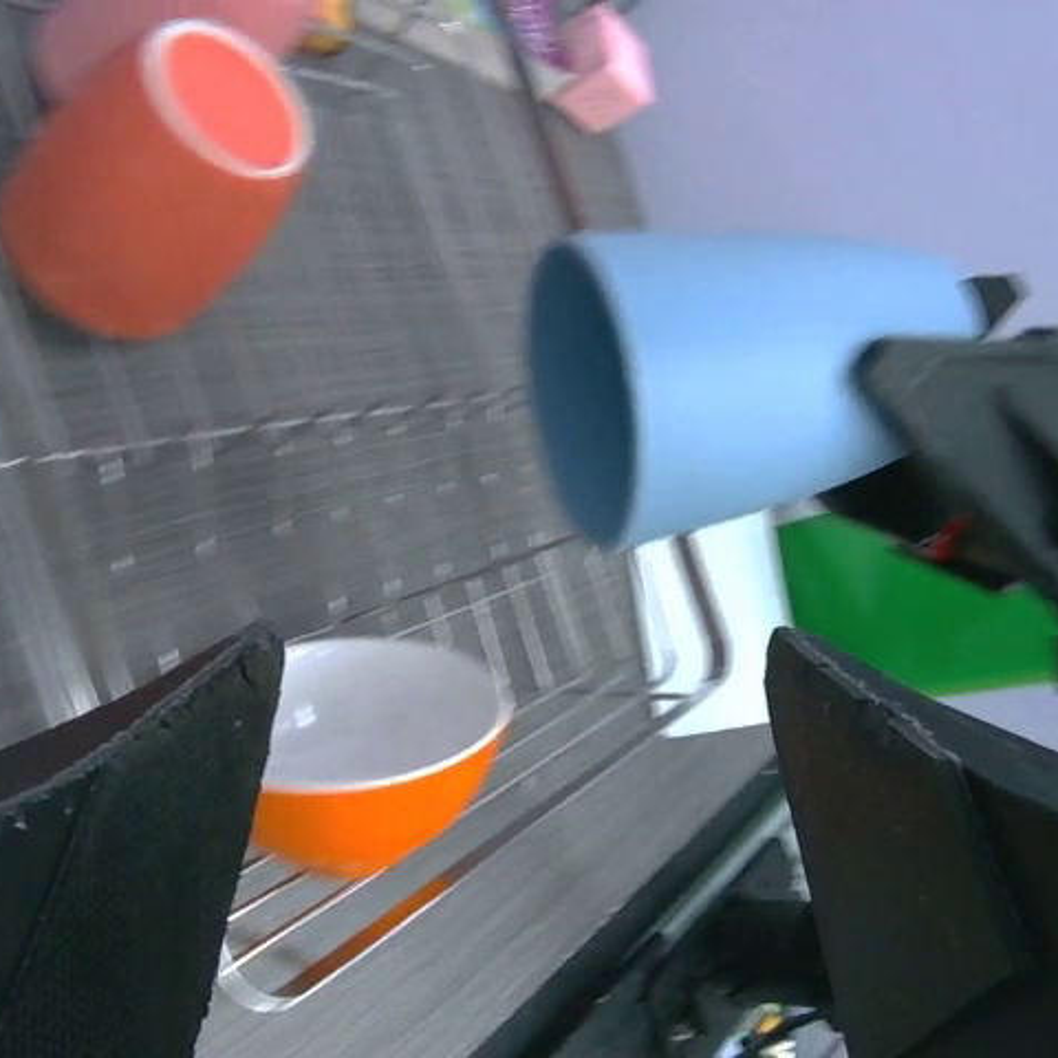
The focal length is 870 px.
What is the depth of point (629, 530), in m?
0.201
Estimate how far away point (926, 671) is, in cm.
75.8
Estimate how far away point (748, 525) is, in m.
0.752
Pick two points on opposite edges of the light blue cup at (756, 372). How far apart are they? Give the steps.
Actual span: about 6.5 cm
Edges: (756, 236), (756, 510)
Span in the image = 510 - 236 = 274 px
